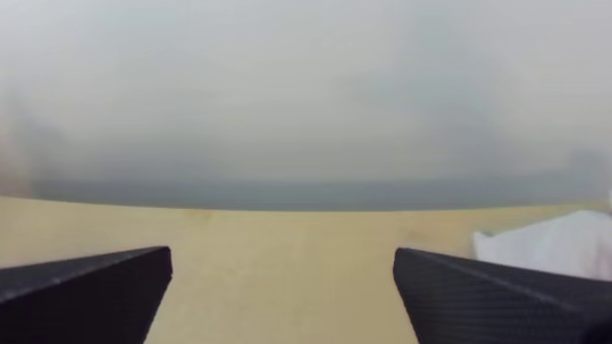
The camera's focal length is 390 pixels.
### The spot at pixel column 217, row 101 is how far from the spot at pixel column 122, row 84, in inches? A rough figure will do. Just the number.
7

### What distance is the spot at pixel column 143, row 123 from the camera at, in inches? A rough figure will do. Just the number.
25

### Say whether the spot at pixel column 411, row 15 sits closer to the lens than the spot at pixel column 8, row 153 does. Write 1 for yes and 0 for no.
1

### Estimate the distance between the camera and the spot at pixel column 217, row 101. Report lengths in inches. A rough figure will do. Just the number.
23

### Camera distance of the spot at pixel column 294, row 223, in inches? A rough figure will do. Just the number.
20

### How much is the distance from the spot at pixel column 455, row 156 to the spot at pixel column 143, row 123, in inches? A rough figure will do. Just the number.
21

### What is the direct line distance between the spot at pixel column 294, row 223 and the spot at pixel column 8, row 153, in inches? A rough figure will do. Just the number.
33

